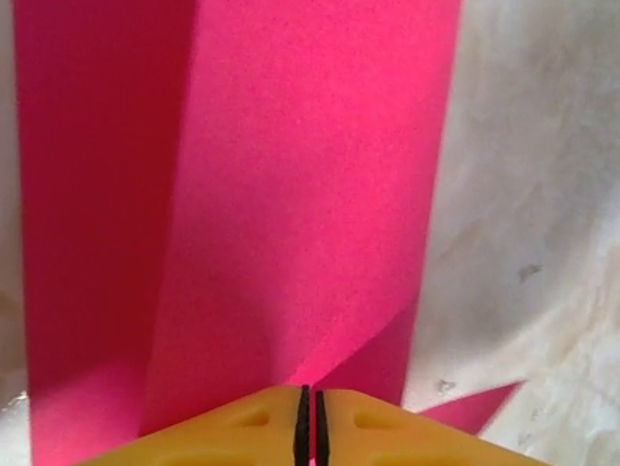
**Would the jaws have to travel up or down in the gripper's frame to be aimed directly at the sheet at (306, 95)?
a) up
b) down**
a

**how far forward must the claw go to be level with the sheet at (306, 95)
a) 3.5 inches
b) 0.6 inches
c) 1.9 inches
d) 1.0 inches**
c

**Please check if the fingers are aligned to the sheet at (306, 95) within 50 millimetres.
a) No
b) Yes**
b

